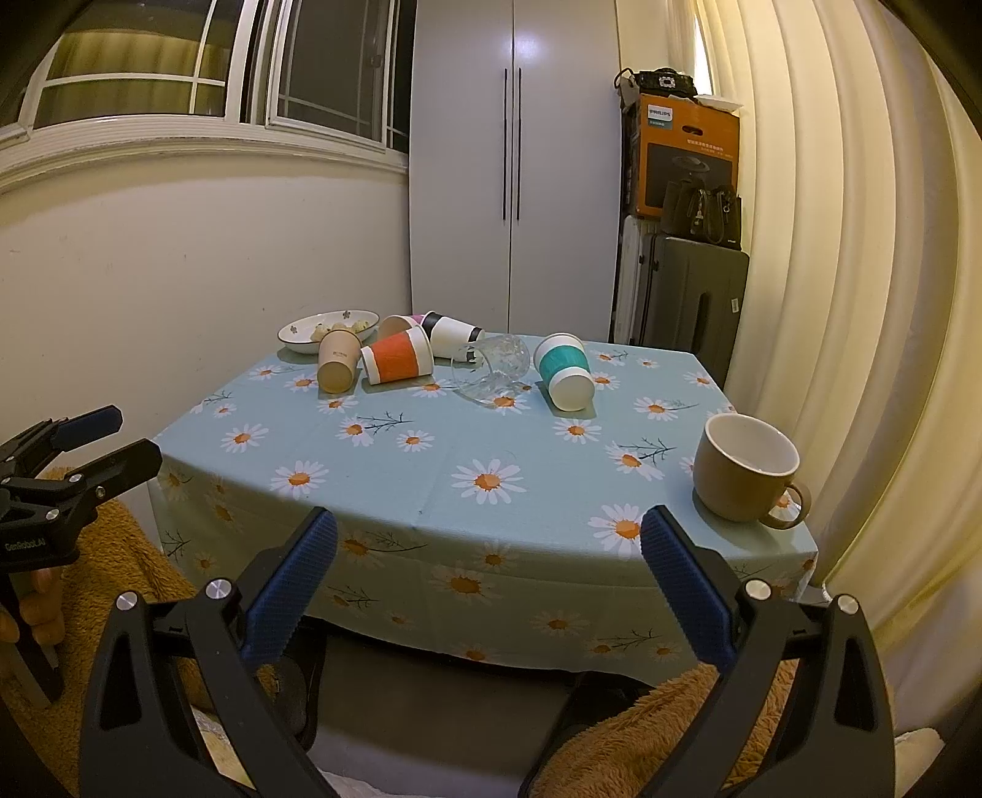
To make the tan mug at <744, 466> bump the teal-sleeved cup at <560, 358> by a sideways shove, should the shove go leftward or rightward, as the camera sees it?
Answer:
Leftward.
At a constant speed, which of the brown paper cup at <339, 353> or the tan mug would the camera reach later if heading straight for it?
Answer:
The brown paper cup.
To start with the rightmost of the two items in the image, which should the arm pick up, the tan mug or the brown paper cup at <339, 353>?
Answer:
The tan mug.
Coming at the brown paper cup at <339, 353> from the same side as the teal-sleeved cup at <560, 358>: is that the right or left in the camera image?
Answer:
Right.
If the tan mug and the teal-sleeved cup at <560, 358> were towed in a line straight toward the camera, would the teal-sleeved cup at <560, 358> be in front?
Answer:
No.
